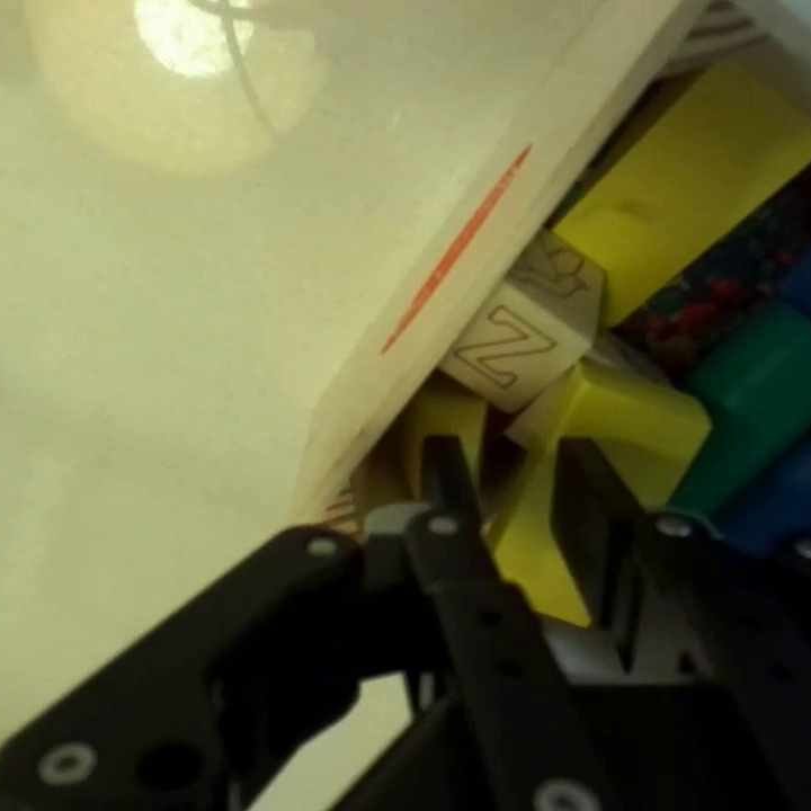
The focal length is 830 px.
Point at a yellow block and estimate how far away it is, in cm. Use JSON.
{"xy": [626, 410], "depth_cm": 17.6}
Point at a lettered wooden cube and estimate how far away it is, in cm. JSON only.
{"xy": [514, 342], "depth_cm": 18.2}
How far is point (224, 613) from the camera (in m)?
0.104
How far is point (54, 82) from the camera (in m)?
0.198
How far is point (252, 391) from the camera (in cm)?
23.0
